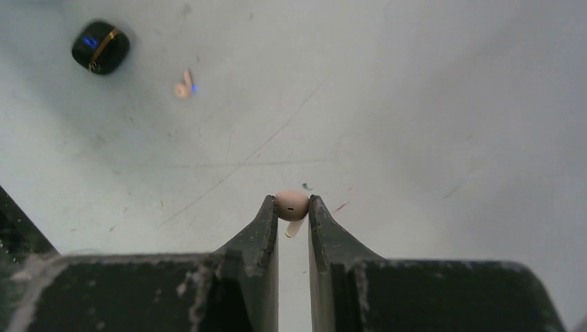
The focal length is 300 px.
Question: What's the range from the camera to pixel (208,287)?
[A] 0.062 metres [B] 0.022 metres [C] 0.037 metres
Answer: C

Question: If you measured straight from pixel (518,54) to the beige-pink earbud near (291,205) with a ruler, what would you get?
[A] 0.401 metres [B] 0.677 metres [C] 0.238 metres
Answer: A

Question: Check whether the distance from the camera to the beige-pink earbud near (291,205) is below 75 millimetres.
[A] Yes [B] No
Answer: B

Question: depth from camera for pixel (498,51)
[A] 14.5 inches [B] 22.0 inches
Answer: A

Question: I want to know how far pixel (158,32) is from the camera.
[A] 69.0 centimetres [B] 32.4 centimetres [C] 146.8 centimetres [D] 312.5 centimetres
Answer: B

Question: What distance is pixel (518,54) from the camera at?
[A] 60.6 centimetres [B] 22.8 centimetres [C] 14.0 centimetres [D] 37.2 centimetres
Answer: D

